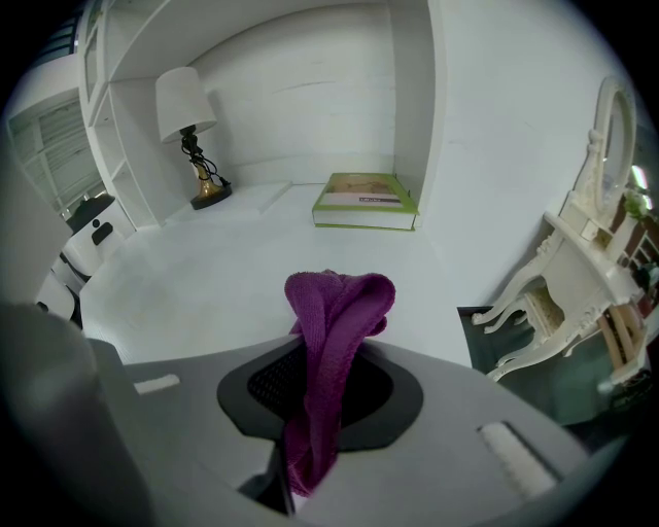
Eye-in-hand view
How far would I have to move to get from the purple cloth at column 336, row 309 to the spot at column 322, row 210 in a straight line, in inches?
6.7 inches.
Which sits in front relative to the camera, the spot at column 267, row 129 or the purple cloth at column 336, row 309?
The purple cloth at column 336, row 309.
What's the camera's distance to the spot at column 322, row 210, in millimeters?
226 millimeters.
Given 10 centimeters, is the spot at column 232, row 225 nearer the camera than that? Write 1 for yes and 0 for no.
0
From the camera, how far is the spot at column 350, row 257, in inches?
7.5 inches.
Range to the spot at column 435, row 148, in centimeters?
15.0 centimeters.
